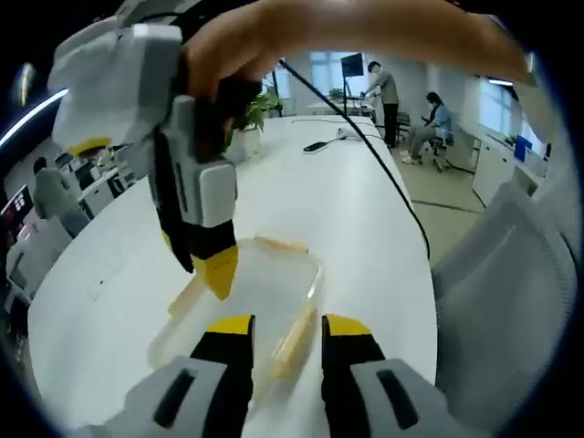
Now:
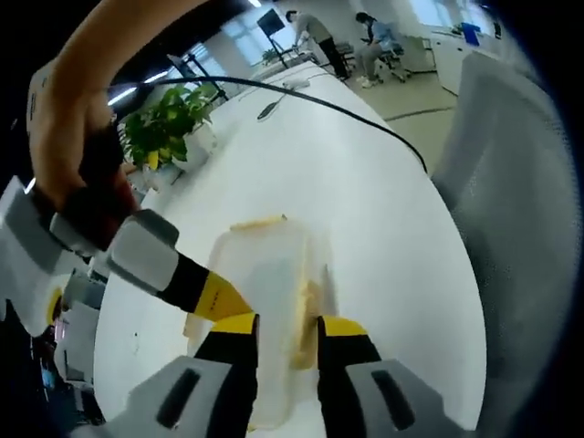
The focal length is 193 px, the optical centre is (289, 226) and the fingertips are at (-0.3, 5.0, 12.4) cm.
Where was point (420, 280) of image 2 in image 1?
[391, 344]
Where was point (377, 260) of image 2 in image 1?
[363, 315]
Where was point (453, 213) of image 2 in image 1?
[438, 303]
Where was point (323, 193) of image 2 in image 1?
[338, 243]
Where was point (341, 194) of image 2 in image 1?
[353, 251]
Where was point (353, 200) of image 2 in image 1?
[361, 260]
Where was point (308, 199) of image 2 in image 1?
[324, 242]
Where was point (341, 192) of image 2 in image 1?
[354, 249]
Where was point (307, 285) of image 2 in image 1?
[310, 313]
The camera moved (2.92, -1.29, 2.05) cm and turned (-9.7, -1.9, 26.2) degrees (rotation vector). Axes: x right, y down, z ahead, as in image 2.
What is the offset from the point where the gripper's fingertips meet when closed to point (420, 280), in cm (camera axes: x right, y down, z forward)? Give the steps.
Match in image 1: (391, 344)
Lens distortion: too large to triangulate
Depth ≈ 14.6 cm
Right of the camera ≈ 12.3 cm
Down from the camera ≈ 5.1 cm
From the fingertips = (right, down, depth) - fingertips = (12.3, 5.1, 14.6) - (-0.3, 5.0, 12.4) = (12.6, 0.1, 2.2) cm
If I closed now, would that point be between the fingertips? no
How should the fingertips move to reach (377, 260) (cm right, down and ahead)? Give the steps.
Match in image 1: (363, 315)
Lens distortion: too large to triangulate
Depth ≈ 17.9 cm
Right of the camera ≈ 8.9 cm
Down from the camera ≈ 3.5 cm
From the fingertips = (right, down, depth) - fingertips = (8.9, 3.5, 17.9) - (-0.3, 5.0, 12.4) = (9.2, -1.5, 5.5) cm
If I closed now, would that point be between the fingertips? no
